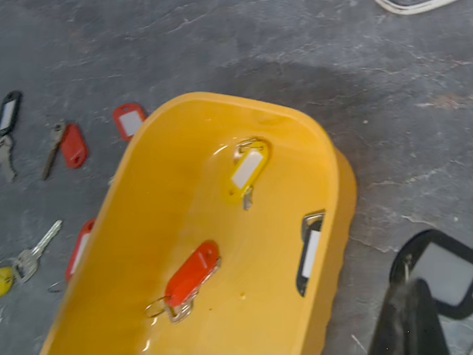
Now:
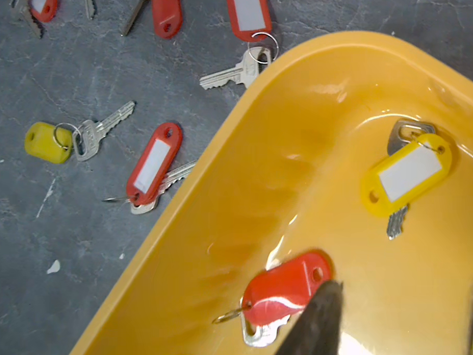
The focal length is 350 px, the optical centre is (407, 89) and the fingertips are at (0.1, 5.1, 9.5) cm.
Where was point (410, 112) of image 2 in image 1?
[241, 136]
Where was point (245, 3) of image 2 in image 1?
[129, 120]
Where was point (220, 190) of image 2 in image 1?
[125, 221]
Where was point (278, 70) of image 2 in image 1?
[145, 126]
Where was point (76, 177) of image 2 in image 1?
[21, 297]
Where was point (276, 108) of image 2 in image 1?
[151, 154]
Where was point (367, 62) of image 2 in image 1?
[203, 111]
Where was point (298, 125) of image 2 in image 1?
[169, 165]
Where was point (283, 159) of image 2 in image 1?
[167, 191]
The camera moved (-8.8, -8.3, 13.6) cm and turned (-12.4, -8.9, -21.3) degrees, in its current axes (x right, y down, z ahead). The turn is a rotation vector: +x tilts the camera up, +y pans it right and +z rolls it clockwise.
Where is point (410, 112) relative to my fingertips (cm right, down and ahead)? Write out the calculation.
Same point in image 1: (241, 136)
Lens distortion: small
Corrected for the turn = (241, 136) rotated by (12.4, 8.9, 21.3) degrees = (309, 10)
Disparity in y = 10 - 112 = -102 px
Pixels from centre = 10 - 89 = -79 px
Depth = (focal length · move down - pixels from centre · move ahead) / disparity = (350 · (-8.3) - (-79) · 13.6) / (-102) = (-2905 - (-1074.4)) / (-102) = -1830.6 / (-102) = 17.9 cm
Right of the camera = (x - centre x) · depth / focal length = (410 - 407) · 17.9 / 350 = 0.2 cm
Down from the camera = (y - centre y) · depth / focal length = (112 - 89) · 17.9 / 350 = 1.2 cm
From the fingertips = (right, down, depth) - fingertips = (0.2, 1.2, 17.9) - (0.1, 5.1, 9.5) = (0.1, -3.9, 8.4) cm
Is that point where the fingertips would close? no
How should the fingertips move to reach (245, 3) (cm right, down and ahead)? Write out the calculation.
Same point in image 1: (129, 120)
Lens distortion: small, but non-square pixels can throw off triangulation
Estimated depth ≈ 21.2 cm
Right of the camera ≈ -9.8 cm
Down from the camera ≈ -4.8 cm
From the fingertips = (right, down, depth) - fingertips = (-9.8, -4.8, 21.2) - (0.1, 5.1, 9.5) = (-9.9, -9.9, 11.7) cm
Is that point where the fingertips would close? no
